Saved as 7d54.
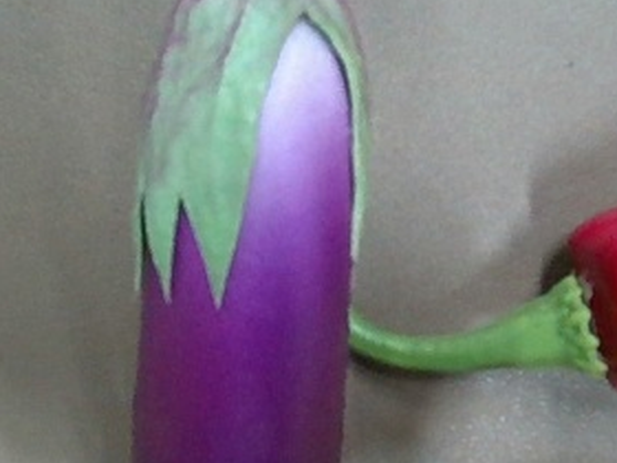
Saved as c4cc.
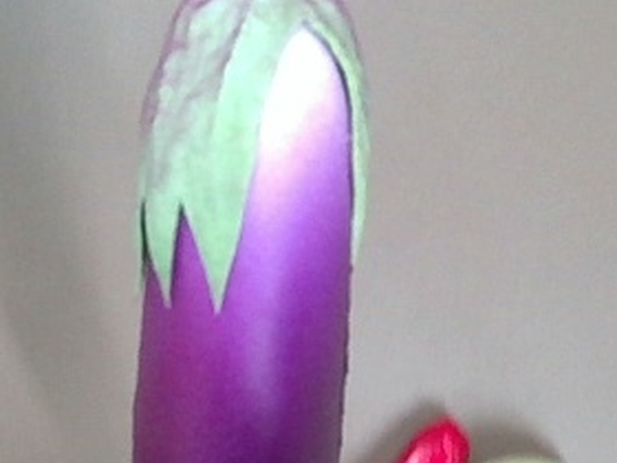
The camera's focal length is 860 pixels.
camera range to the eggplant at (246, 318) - 120 millimetres.
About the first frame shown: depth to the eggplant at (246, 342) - 118 millimetres.
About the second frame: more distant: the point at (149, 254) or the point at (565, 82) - The point at (565, 82).
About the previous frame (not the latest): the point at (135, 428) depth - 133 millimetres.
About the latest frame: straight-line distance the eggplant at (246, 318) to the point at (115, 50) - 283 millimetres.
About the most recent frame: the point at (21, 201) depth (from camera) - 375 millimetres.
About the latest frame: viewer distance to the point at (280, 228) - 119 millimetres.
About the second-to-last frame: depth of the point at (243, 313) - 117 millimetres.
